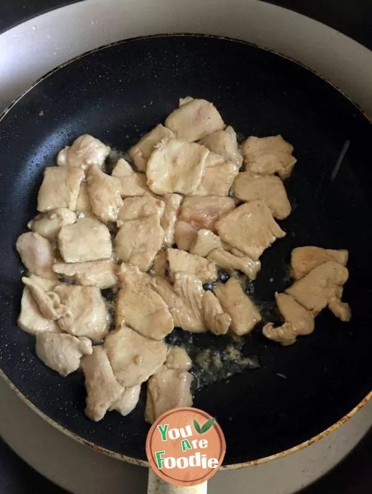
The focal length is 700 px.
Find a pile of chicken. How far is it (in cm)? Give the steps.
Position in the image: (153, 261)
Endpoints: (36, 343), (294, 162)
Apparent size = sqrt((294 - 36)**2 + (343 - 162)**2) = 315 px
Real size ~ 22.5 cm
Depth = focal length * real size / apparent size = 700 * 22.5 / 315 = 50.0 cm
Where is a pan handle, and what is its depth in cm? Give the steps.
Position in the image: (171, 489)
Endpoints: (148, 483), (206, 491)
Apparent size = sqrt((206 - 148)**2 + (491 - 483)**2) = 59 px
Real size ~ 3.5 cm
Depth = focal length * real size / apparent size = 700 * 3.5 / 59 = 41.5 cm
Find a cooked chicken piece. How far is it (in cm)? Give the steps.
Position in the image: (141, 305)
Endpoints: (120, 266), (160, 339)
Apparent size = sqrt((160 - 120)**2 + (339 - 266)**2) = 83 px
Real size ~ 5.7 cm
Depth = focal length * real size / apparent size = 700 * 5.7 / 83 = 48.1 cm
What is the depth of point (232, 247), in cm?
49.9
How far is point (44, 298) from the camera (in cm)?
47.1
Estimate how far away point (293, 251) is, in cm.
49.8
